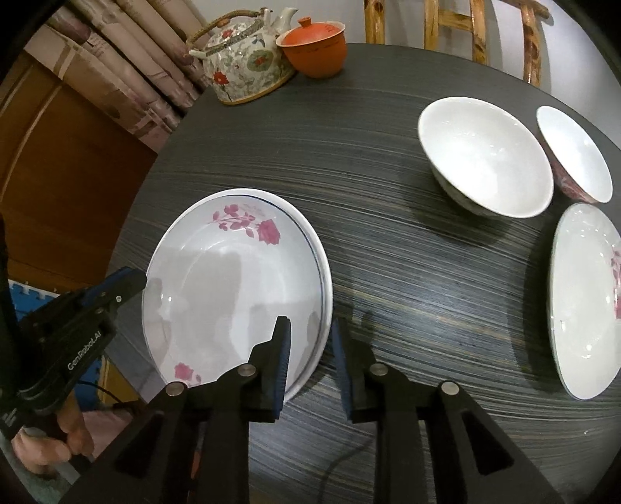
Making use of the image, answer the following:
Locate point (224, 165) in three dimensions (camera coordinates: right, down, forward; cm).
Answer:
(-10.1, -11.4, 25.2)

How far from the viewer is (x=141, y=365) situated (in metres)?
0.216

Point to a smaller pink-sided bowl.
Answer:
(575, 155)

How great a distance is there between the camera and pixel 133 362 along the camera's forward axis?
8.73 inches

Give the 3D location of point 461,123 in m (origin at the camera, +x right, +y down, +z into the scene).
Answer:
(0.124, -0.113, 0.142)

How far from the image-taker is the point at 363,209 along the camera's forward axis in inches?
7.49

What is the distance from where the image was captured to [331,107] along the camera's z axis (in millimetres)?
233

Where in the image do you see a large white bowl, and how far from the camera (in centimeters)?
(485, 155), 14.5 centimeters

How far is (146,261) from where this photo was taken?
0.252 m

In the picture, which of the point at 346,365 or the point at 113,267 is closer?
the point at 346,365

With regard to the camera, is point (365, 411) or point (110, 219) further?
point (110, 219)

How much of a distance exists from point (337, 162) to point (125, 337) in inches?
13.03

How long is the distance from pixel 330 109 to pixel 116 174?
2.568 feet

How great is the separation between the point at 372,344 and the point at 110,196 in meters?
0.894

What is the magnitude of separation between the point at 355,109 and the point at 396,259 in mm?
176

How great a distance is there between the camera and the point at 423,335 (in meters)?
0.153

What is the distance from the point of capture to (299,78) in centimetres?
26.8

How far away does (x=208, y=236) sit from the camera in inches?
8.06

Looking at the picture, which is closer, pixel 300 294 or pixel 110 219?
pixel 300 294
